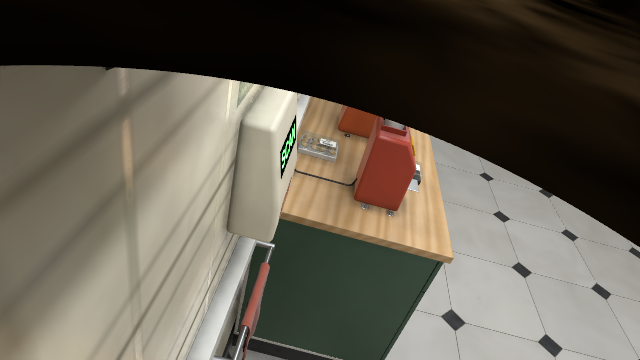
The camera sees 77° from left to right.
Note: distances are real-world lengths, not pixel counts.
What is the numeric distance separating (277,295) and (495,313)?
1536 mm

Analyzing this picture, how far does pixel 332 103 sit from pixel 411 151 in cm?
90.8

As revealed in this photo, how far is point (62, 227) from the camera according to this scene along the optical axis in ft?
0.91

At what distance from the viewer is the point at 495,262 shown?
2867mm

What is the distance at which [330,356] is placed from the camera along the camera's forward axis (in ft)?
6.12

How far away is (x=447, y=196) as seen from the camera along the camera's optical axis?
11.200 ft

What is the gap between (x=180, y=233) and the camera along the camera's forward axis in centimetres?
56.6

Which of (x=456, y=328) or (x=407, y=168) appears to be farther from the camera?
(x=456, y=328)

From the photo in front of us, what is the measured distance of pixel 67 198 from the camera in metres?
0.27

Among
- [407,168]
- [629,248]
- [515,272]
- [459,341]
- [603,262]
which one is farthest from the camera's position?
[629,248]

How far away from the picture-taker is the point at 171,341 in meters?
0.69

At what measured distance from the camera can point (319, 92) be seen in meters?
0.02

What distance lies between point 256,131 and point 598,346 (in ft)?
8.96

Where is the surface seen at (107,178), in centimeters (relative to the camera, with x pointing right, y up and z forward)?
(-16.9, 0.1, 32.0)

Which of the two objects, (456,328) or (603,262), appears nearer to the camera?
(456,328)

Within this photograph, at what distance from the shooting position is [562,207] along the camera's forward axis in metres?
3.72

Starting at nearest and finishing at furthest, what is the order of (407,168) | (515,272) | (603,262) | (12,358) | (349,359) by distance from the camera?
(12,358), (407,168), (349,359), (515,272), (603,262)

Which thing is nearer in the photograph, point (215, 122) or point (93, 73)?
point (93, 73)

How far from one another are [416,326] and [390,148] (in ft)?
4.30

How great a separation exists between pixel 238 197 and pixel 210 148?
10.34 inches

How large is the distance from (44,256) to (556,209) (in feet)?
13.56

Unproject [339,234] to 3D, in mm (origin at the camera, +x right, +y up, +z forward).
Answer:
(70, -195, 1434)

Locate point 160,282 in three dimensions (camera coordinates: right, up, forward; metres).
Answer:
(-0.212, -0.136, 0.534)
